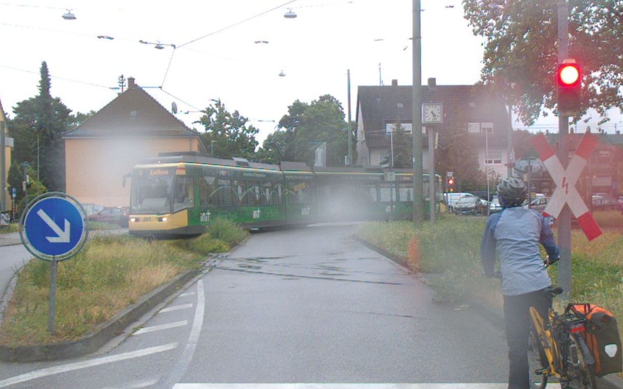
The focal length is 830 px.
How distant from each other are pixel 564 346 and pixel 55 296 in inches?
286

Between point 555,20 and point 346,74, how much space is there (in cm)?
3946

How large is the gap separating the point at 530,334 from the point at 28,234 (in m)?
5.27

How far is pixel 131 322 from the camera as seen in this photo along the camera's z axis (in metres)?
8.71

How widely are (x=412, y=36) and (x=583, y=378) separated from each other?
21.5 m

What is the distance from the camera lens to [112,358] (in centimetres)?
837

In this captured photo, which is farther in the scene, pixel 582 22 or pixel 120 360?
pixel 582 22

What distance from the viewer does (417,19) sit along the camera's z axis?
26.3 meters

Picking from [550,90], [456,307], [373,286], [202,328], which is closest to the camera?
[202,328]

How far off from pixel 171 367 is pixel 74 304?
3.46m

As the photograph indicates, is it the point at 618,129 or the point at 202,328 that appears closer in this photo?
the point at 202,328

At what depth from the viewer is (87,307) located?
410 inches

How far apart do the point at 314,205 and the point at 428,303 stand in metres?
34.6

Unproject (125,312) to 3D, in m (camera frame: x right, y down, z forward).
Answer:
(-2.26, 1.37, 10.19)

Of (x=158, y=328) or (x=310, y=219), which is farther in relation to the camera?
(x=310, y=219)

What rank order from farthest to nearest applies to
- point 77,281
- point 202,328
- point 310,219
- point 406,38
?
point 310,219, point 406,38, point 77,281, point 202,328

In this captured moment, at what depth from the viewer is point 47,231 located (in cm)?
866

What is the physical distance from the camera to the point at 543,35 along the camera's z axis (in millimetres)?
32055

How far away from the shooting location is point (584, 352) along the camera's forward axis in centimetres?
542

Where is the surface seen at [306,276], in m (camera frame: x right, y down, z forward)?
(-0.09, 1.53, 16.22)

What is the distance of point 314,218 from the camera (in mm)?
46210

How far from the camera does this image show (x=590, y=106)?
38.0 metres

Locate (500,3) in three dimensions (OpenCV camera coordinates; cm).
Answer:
(222, -215, 972)
